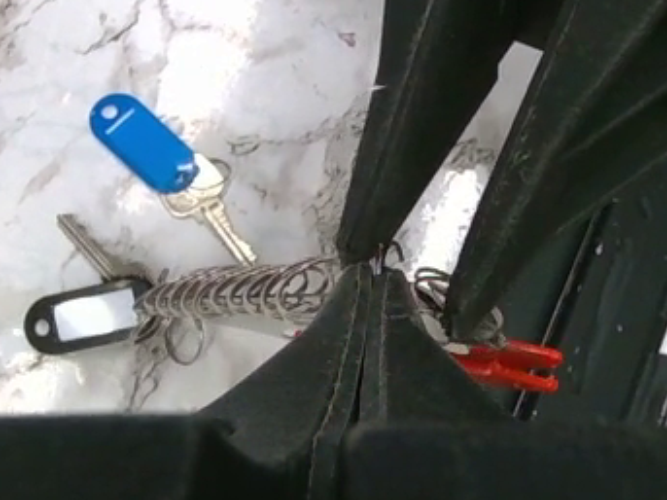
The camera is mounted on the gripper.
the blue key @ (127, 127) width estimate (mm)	22
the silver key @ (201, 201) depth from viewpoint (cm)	31
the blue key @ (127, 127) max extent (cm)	5
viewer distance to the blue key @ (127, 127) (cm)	30
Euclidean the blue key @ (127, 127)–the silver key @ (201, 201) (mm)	41
